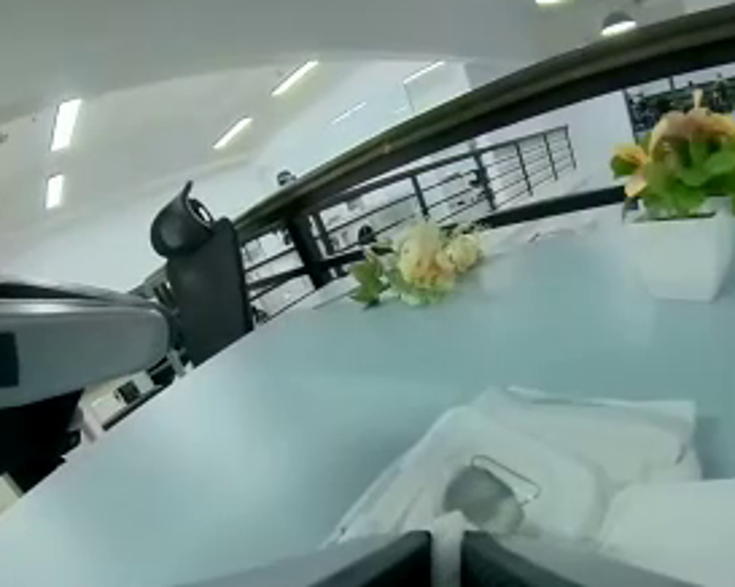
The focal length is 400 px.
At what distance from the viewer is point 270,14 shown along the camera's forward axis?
2.911 metres

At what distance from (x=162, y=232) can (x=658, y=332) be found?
140.5 centimetres

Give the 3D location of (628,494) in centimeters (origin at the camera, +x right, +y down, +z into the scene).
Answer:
(8.1, 6.4, 10.2)

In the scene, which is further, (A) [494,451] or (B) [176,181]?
(B) [176,181]

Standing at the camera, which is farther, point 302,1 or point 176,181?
point 176,181

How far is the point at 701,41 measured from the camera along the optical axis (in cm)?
38.5

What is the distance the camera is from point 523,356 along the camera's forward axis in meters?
0.281

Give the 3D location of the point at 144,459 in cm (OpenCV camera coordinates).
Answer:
(-25.1, 17.3, 41.2)

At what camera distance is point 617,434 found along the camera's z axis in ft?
0.409

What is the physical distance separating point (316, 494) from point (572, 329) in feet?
0.724

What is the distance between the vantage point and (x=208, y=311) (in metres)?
1.280

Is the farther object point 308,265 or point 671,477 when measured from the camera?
point 308,265

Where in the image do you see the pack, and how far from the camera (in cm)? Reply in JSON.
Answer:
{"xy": [534, 440], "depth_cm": 13.2}

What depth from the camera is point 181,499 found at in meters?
0.297

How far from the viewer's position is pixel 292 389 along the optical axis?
0.420m

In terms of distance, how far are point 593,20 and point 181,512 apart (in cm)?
674.4

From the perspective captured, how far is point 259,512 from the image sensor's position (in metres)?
0.241

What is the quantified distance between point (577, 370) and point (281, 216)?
3.447 ft
